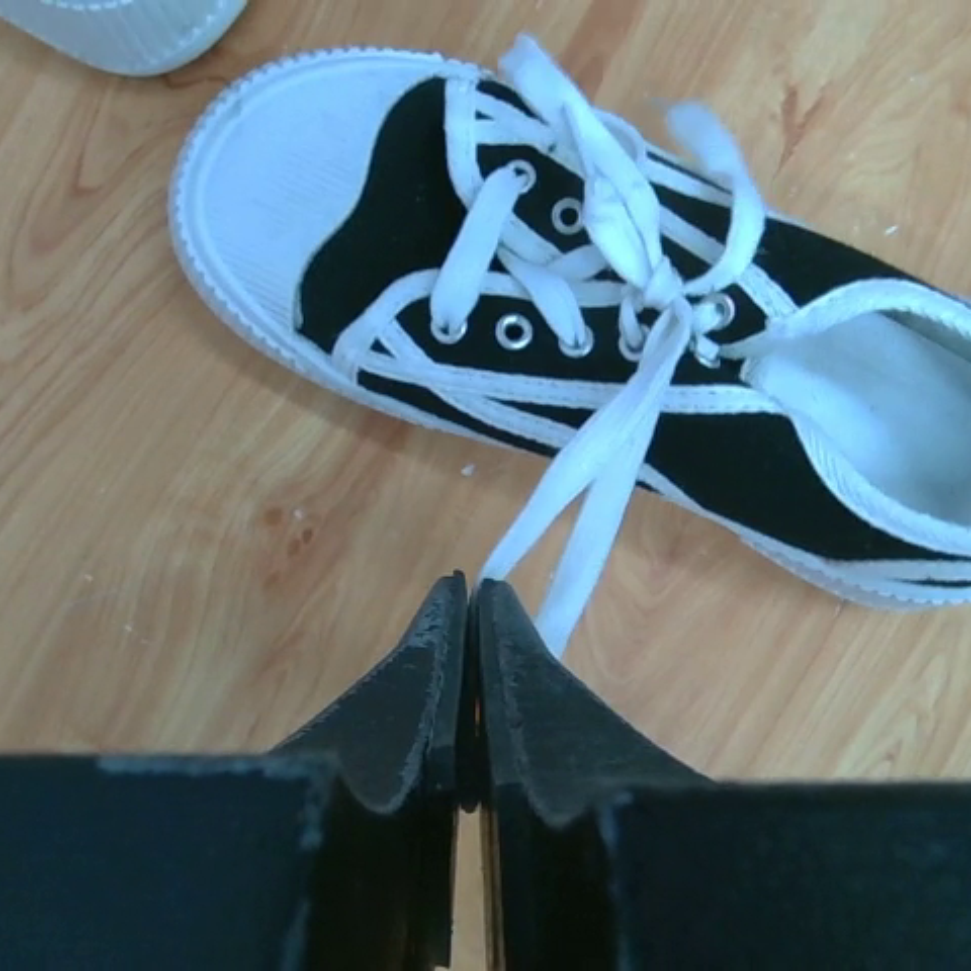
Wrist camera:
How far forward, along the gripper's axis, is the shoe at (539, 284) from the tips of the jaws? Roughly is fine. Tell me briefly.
To be level with the shoe at (539, 284), the gripper must still advance 9 cm.
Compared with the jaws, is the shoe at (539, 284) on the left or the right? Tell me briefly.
To grasp the shoe at (539, 284), the jaws have to slide right.
